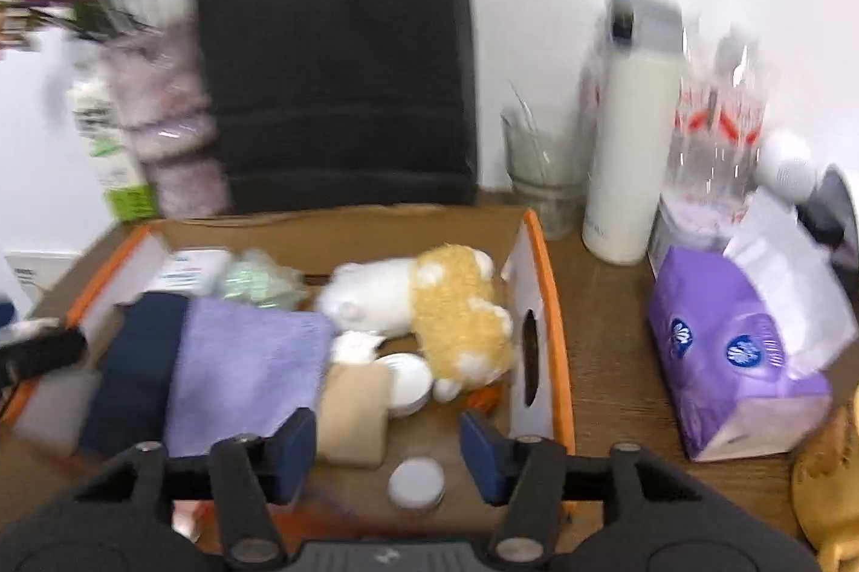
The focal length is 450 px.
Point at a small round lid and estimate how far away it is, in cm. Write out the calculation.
Position in the image: (417, 484)
Edges: (387, 484), (445, 484)
Size in pixels = 445 - 387 = 58 px
Physical size ≈ 3.1 cm
Depth = focal length · physical size / size in pixels = 450 · 3.1 / 58 = 24.1 cm
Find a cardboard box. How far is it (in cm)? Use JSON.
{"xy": [546, 311], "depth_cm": 23.6}
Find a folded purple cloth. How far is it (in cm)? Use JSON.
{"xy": [249, 360], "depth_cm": 27.4}
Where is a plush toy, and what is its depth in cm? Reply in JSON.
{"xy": [449, 318], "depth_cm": 26.3}
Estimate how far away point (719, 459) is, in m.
0.209
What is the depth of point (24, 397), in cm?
21.9
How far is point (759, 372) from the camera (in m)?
0.174
